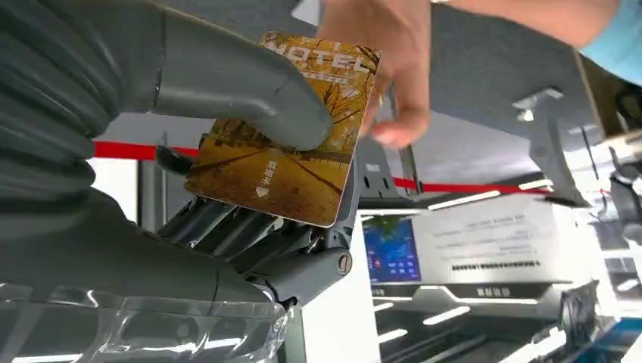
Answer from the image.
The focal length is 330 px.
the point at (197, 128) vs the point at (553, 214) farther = point at (553, 214)
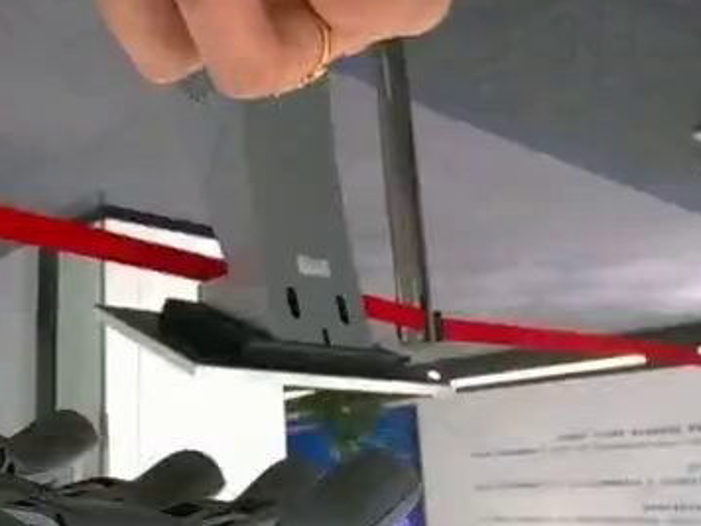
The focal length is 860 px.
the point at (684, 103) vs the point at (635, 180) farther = point at (635, 180)
